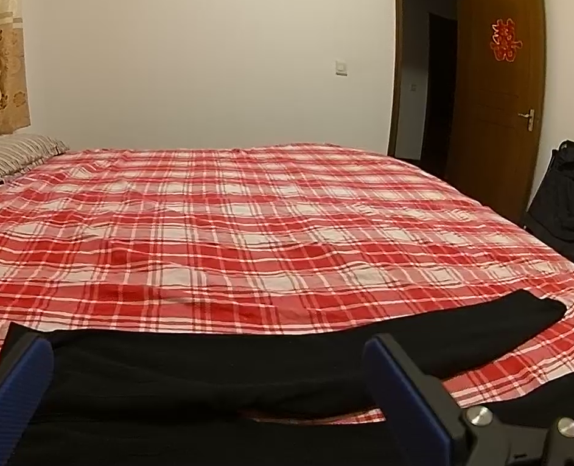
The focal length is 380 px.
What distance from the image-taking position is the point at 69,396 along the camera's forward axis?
0.290 metres

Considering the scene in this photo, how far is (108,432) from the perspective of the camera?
10.63 inches

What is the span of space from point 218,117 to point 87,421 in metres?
2.261

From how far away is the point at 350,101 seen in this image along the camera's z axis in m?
2.526

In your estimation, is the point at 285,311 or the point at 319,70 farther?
the point at 319,70

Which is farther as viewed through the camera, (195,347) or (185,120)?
(185,120)

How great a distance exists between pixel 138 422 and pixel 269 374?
149mm

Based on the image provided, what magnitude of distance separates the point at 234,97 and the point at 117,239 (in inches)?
73.77

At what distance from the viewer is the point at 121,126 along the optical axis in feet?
7.135

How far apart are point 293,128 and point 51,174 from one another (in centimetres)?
176.3

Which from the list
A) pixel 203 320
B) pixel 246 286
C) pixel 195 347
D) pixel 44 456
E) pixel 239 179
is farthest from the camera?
pixel 239 179

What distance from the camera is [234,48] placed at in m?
2.189

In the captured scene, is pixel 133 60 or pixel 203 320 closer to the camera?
pixel 203 320

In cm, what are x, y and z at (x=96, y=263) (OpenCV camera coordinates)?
(-32.0, 5.4, 57.0)

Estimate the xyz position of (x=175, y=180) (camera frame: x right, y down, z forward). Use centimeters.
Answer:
(-32.6, -15.7, 105.9)

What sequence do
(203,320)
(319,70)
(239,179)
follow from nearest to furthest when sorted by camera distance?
(203,320) → (239,179) → (319,70)

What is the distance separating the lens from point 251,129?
2.409m

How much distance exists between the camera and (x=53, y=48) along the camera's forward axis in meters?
1.838

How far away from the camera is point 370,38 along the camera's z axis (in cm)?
238.7

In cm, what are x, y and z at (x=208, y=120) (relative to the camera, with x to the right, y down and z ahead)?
(-49.3, -73.7, 230.9)

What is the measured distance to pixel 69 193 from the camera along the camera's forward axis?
2.876 ft

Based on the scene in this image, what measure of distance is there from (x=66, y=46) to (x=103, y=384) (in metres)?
2.376

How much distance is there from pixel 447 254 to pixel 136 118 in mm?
2087
